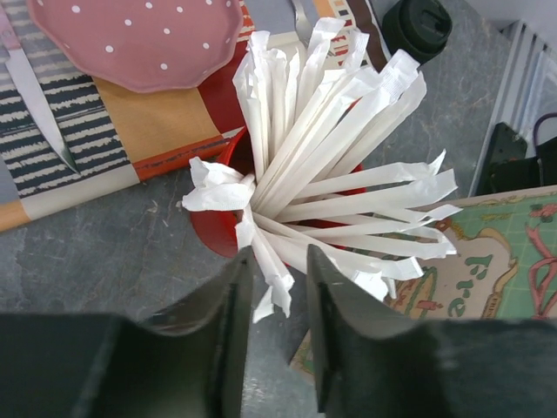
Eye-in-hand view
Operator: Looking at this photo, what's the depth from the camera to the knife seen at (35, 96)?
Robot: Roughly 29.8 cm.
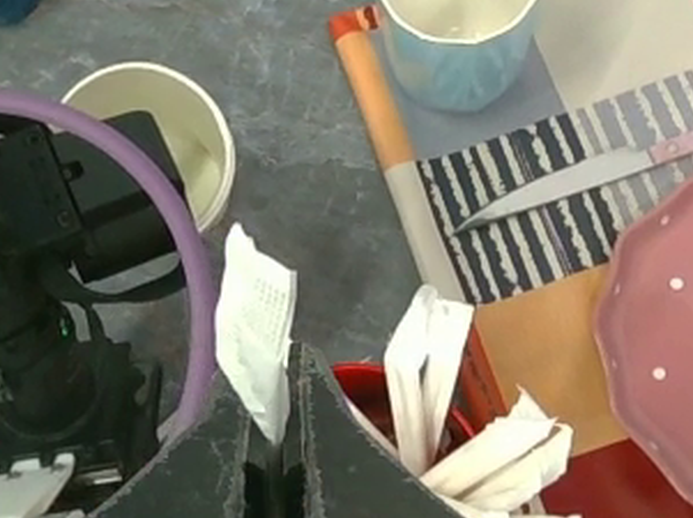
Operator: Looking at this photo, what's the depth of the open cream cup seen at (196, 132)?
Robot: Roughly 47.0 cm.
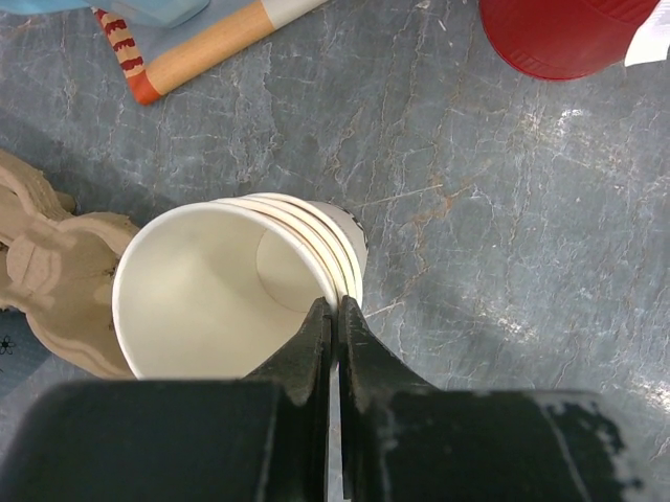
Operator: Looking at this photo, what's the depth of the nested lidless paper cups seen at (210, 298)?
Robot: Roughly 18.7 cm.
